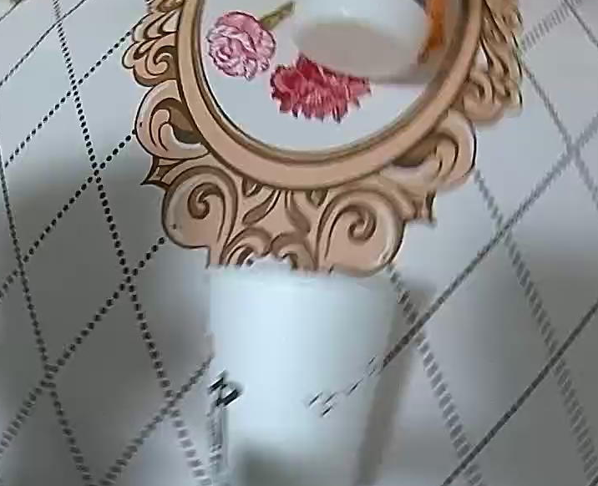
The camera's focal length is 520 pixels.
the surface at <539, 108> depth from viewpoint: 24.0 cm
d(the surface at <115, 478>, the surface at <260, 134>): 17.8 cm
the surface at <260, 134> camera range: 24.8 cm
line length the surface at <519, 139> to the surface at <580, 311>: 8.9 cm
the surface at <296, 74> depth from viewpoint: 25.6 cm
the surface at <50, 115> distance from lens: 26.8 cm
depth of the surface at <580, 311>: 21.1 cm
